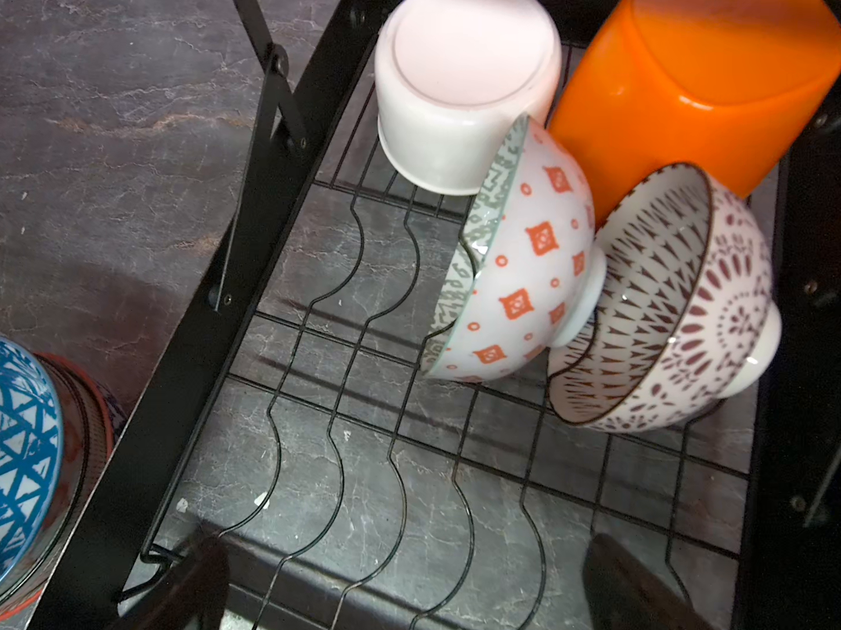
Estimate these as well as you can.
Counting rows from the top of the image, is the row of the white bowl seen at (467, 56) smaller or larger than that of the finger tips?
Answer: The row number is smaller for the white bowl seen at (467, 56).
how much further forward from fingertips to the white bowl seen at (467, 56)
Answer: Looks like 18.4 centimetres.
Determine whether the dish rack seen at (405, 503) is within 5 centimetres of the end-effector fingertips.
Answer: No.
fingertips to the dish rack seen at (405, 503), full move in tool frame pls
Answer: Move the gripper 0.4 centimetres right, 8.1 centimetres down and 8.8 centimetres forward.
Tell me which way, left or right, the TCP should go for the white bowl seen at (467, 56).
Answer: I'm going with right.
